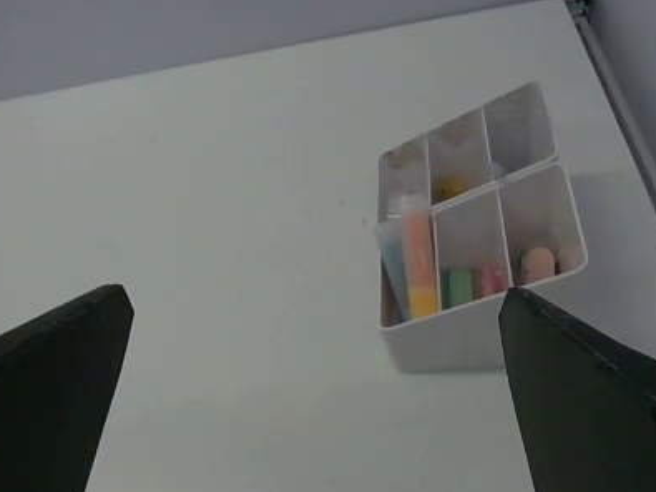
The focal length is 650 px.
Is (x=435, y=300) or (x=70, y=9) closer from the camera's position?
(x=435, y=300)

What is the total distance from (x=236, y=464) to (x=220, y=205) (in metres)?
0.287

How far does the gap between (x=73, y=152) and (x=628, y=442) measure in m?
0.833

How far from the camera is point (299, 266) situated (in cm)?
63.1

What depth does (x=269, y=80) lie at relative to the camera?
0.826 m

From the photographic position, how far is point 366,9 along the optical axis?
832 millimetres

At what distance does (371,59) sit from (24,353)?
0.756 m

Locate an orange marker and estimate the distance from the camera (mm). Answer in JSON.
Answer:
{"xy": [417, 248], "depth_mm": 516}

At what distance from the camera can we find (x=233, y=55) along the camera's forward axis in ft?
2.897

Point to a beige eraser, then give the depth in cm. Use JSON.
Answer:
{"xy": [538, 263], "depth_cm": 50.1}

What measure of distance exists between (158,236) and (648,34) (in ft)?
1.805

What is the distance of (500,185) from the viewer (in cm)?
48.5

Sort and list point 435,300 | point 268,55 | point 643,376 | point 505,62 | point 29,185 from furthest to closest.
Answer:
point 268,55
point 29,185
point 505,62
point 435,300
point 643,376

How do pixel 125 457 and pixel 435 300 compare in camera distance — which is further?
pixel 125 457

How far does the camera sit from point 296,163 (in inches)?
28.36

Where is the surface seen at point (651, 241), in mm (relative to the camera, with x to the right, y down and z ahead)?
(284, -4, 565)

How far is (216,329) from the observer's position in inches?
23.91

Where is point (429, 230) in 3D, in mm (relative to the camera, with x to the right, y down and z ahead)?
(80, -13, 517)

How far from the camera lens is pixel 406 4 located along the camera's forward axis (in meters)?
0.825

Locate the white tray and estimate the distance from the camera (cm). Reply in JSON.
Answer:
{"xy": [455, 339], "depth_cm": 48.8}
